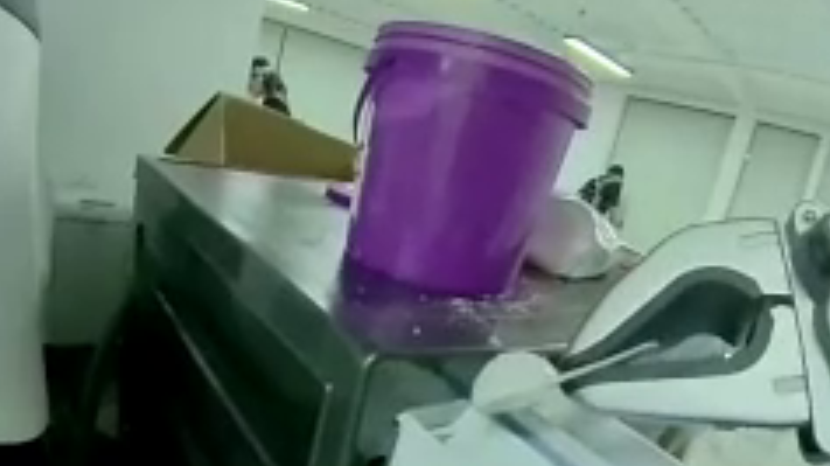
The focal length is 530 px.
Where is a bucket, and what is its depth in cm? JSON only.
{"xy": [478, 117], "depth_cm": 31.2}
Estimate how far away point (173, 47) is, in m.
1.456
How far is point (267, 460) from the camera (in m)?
0.303
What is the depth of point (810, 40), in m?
3.035
